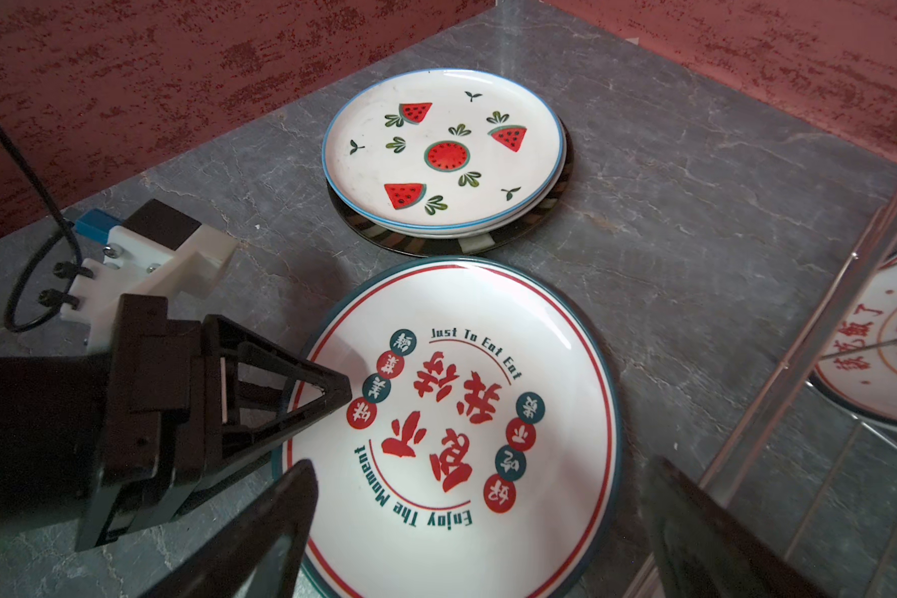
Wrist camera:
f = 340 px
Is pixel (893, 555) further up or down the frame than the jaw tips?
down
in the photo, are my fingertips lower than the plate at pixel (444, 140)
yes
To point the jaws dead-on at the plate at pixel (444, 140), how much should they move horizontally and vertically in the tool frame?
0.9 inches left and 2.3 inches up
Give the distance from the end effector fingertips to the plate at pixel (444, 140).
approx. 11.2 inches
